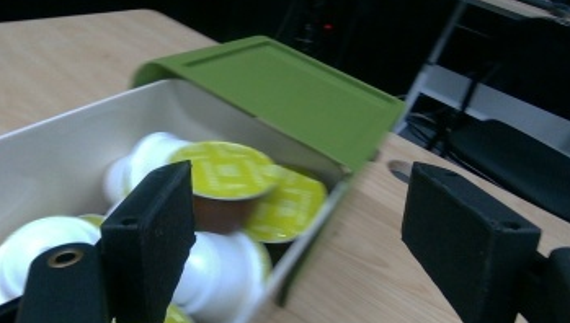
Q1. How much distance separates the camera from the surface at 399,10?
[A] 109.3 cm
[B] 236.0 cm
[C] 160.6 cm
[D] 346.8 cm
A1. C

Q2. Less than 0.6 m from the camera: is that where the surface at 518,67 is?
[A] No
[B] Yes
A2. A

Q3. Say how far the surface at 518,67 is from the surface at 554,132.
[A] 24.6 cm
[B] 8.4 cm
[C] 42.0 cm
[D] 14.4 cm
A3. C

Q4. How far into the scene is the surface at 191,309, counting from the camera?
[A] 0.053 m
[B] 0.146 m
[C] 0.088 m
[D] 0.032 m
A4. B

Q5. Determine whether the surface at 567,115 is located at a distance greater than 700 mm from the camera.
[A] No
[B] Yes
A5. B

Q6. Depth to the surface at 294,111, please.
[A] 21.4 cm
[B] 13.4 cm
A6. A

